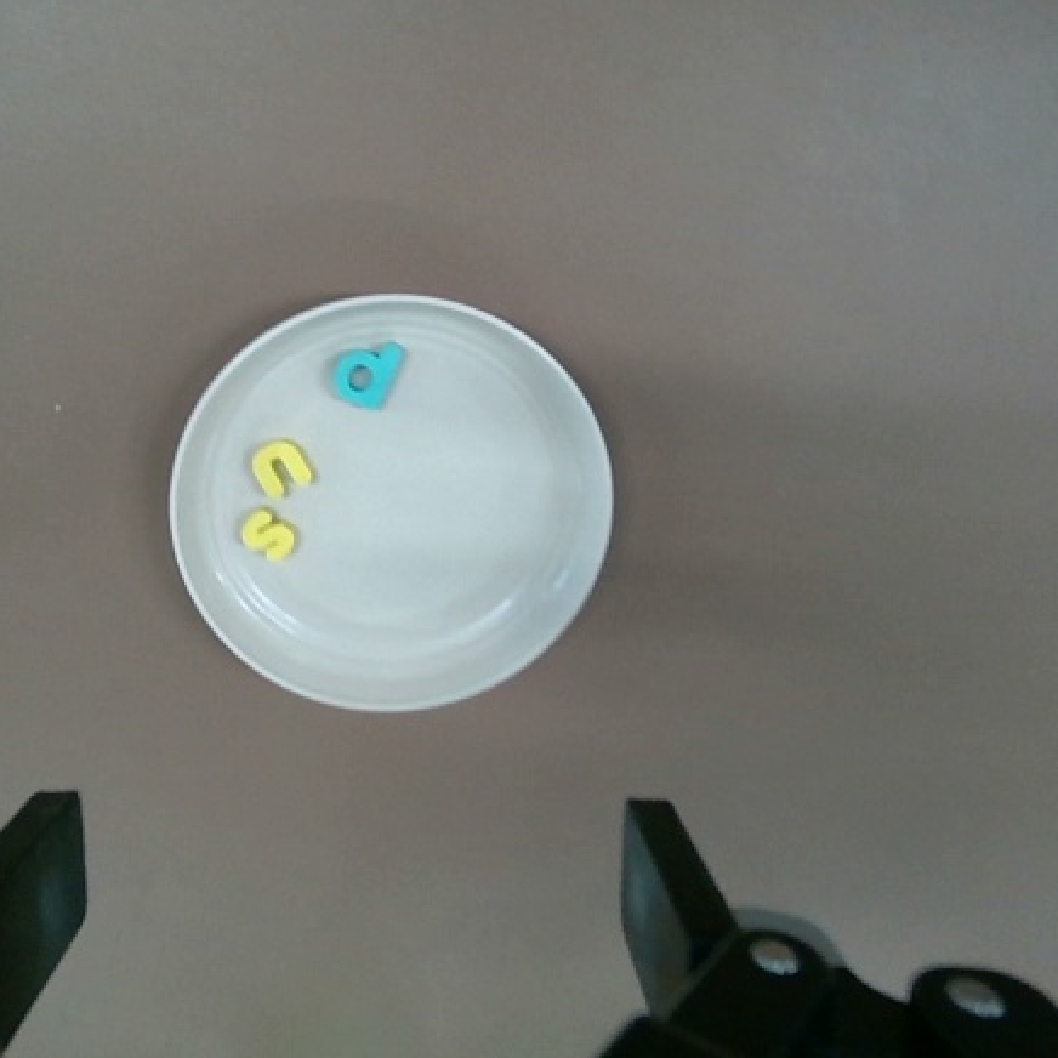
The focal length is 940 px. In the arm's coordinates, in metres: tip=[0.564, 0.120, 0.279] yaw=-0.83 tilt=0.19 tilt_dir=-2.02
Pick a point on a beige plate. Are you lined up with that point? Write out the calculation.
Beige plate: pixel (467, 561)
Where the gripper would land: (349, 435)
Gap right in the picture ≈ 0.055 m
Gap up in the picture ≈ -0.065 m
Picture right, in the arm's axes = (cos(yaw), sin(yaw)) = (cos(-0.83), sin(-0.83)) = (0.675, -0.738)
Picture up, in the arm's axes = (-sin(yaw), cos(yaw)) = (0.738, 0.675)
Move = gap right × picture right + gap up × picture up = 0.055 × (0.675, -0.738) + (-0.065) × (0.738, 0.675) = (-0.011, -0.084) m
New position = tip + move = (0.564, 0.120) + (-0.011, -0.084) = (0.553, 0.036) m
Length of the move = √((-0.011)² + (-0.084)²) = 0.085 m
Lined up (within 0.02 m)? 0.085 ≥ 0.02, so no
